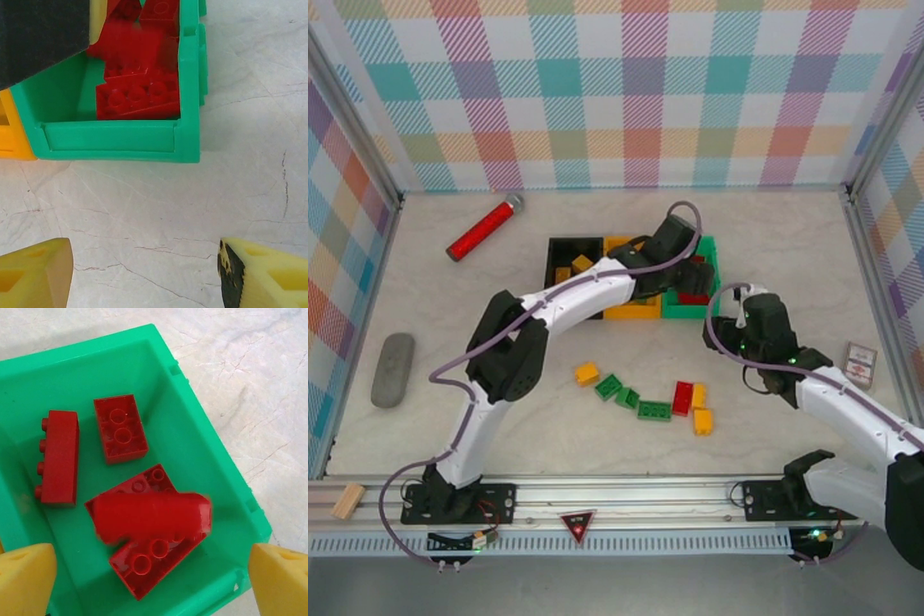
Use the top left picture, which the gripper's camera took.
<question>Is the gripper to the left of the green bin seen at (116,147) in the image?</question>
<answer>No</answer>
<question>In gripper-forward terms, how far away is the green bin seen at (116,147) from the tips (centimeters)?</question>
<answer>10</answer>
